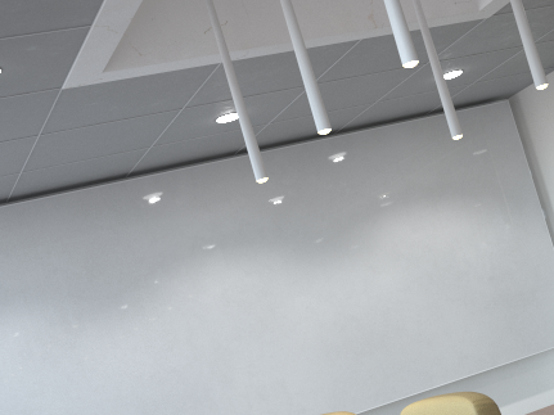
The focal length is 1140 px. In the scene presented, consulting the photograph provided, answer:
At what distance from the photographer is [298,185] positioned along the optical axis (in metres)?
10.3

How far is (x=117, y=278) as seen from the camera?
31.4 ft

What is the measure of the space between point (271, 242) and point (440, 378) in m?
2.00

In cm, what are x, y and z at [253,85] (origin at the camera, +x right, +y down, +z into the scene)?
(-15, -84, 806)

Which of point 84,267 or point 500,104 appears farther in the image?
point 500,104

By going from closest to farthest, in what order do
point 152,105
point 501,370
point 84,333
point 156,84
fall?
point 156,84 < point 152,105 < point 84,333 < point 501,370

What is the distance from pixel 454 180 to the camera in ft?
35.4

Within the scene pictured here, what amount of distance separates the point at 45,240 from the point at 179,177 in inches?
49.1

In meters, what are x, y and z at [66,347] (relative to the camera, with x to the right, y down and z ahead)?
(-1.67, 1.13, 9.31)

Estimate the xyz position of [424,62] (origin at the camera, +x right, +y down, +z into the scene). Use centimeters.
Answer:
(114, -112, 882)

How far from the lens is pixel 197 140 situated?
932 cm

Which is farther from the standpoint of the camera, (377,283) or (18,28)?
(377,283)

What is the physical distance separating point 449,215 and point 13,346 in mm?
4114

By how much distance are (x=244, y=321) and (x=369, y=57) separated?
280 centimetres

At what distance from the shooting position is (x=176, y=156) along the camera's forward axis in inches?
382

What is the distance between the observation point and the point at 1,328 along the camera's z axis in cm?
919

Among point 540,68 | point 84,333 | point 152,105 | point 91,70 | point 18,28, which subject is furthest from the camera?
point 84,333

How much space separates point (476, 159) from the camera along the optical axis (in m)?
10.9

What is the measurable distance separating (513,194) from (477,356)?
1.66 meters

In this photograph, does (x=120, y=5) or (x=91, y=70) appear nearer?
(x=120, y=5)

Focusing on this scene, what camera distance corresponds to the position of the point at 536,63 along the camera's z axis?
6144 millimetres

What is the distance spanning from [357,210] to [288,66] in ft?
9.38

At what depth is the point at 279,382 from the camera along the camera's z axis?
9.81 meters
